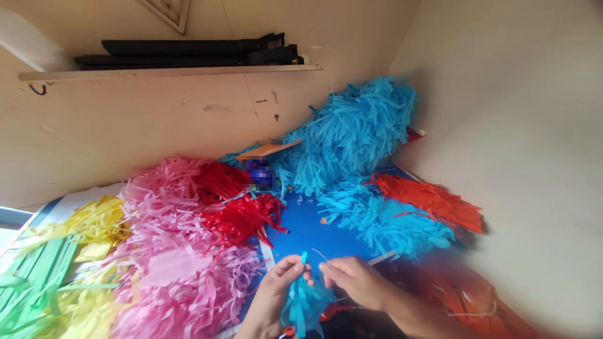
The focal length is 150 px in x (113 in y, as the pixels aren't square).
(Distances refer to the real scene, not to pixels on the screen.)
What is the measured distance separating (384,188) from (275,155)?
400 millimetres

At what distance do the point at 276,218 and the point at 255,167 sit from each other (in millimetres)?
230

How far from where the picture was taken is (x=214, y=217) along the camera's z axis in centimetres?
38.2

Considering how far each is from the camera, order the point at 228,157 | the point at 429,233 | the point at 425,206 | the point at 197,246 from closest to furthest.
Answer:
1. the point at 197,246
2. the point at 429,233
3. the point at 425,206
4. the point at 228,157

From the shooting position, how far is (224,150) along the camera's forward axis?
0.60 meters

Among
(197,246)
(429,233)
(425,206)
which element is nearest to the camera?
(197,246)

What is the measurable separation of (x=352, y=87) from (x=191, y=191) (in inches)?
27.39

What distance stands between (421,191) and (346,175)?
26.0 centimetres

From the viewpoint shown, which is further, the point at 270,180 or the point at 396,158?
the point at 396,158

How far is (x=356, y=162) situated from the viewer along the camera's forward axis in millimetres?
496

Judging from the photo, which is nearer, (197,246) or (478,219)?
(197,246)

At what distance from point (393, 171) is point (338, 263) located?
0.51m

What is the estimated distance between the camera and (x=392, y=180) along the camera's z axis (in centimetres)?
54.4

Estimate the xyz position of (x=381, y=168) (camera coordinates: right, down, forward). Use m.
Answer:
(0.311, -0.004, 0.610)

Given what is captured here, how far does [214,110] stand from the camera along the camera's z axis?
1.446 feet

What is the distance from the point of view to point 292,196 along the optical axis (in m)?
0.51

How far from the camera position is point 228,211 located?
41.3cm

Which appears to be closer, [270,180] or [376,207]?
[376,207]

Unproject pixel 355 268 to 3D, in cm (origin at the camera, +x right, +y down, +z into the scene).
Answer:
(8.1, 21.2, 23.9)

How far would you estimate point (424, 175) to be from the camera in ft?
1.85

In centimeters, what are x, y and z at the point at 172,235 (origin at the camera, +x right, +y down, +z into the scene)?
(-32.6, 21.5, 36.5)

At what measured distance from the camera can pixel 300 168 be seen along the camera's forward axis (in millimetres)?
506

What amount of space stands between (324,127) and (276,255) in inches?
19.19
